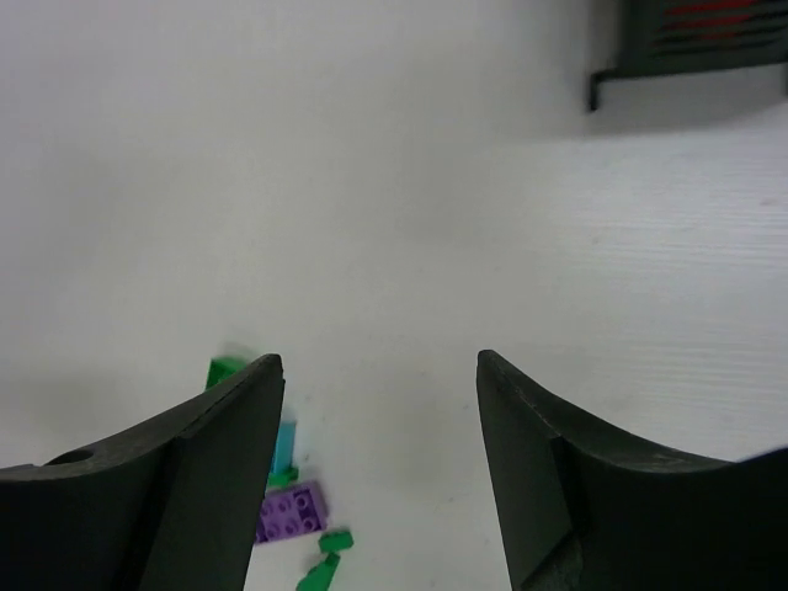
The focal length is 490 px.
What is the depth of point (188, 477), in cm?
8.1
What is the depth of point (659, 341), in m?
0.28
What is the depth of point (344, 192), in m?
0.34
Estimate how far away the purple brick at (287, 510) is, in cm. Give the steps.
Physical size ~ 3.3 cm
Edge pixels: (282, 489), (293, 535)
Size in pixels = sqrt((293 - 282)**2 + (535 - 489)**2) = 47 px
Distance from the camera = focal length * physical size / size in pixels = 490 * 3.3 / 47 = 34.4 cm
